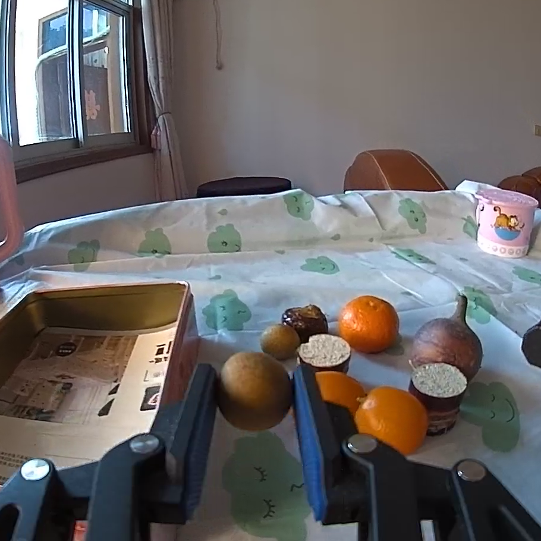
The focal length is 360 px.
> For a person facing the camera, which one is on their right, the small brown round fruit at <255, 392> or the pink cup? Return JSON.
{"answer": "the small brown round fruit"}
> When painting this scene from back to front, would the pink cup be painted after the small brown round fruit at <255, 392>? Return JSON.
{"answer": "no"}
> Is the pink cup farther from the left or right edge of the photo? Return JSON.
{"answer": "left"}
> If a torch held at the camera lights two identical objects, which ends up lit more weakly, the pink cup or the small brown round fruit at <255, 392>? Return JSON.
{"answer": "the pink cup"}
